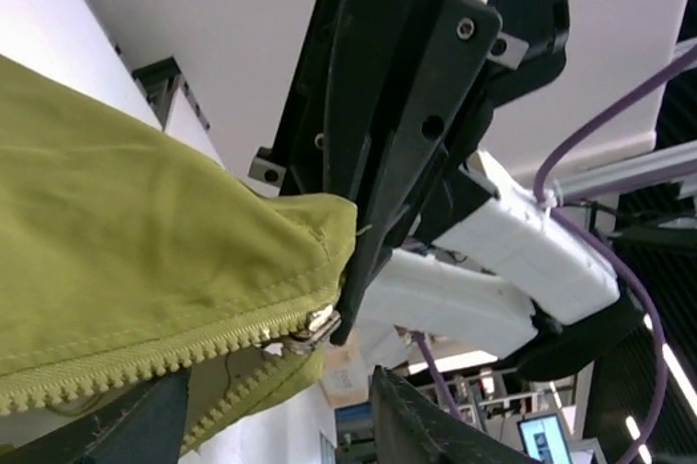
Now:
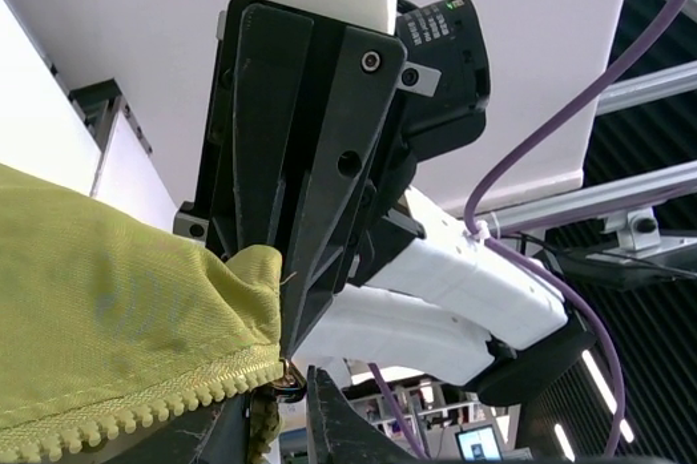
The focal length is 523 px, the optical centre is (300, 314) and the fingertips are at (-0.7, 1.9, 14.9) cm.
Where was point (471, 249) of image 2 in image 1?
[537, 217]
